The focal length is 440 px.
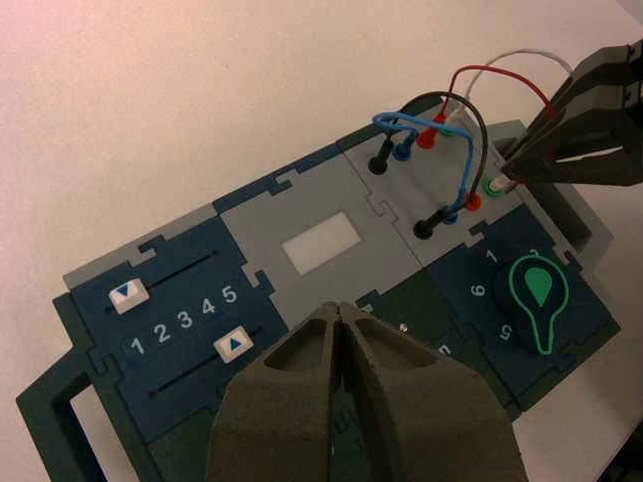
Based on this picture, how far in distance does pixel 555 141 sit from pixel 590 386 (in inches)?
10.11

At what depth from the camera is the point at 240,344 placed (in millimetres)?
255

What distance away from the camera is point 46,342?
32.0 cm

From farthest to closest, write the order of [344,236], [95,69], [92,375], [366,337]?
1. [95,69]
2. [344,236]
3. [92,375]
4. [366,337]

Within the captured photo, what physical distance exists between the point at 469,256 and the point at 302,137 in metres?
0.195

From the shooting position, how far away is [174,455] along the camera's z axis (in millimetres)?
235

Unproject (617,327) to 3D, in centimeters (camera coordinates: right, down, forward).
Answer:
(20.6, 6.1, 30.6)

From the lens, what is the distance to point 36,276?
13.12 inches

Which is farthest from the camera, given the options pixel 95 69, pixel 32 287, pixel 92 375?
pixel 95 69

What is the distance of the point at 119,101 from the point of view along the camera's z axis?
393 mm

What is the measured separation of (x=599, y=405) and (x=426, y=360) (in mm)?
377

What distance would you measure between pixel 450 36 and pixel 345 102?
6.28 inches

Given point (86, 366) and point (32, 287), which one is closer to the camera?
point (86, 366)

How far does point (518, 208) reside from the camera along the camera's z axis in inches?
12.95

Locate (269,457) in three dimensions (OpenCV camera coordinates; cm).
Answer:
(-0.8, 3.4, 6.9)

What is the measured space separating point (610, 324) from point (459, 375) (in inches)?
11.03

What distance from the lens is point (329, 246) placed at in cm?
29.3

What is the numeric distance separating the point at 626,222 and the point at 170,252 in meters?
0.442

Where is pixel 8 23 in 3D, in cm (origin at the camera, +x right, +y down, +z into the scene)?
(-29.5, -20.6, 39.8)

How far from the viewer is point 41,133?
37.1cm

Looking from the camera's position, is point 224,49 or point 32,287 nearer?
point 32,287

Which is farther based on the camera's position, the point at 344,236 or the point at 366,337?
the point at 344,236

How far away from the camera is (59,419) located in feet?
0.775
